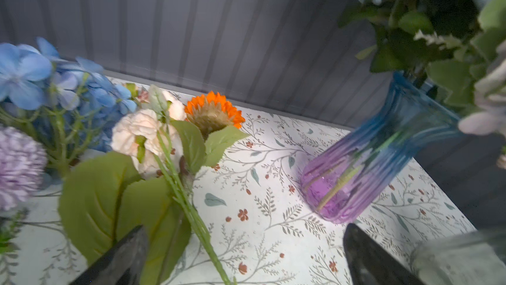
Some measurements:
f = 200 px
How far forward must the end effector still travel before its fingertips draw even with the orange flower at (212, 112)?
22.4 centimetres along the approach axis.
Relative to the TCP, is the purple vase at (347, 176) off to the right? Answer yes or no.
yes
Is the broad leaf at (190, 135) positioned less than 8 centimetres from the arm's fingertips? Answer yes or no.
no
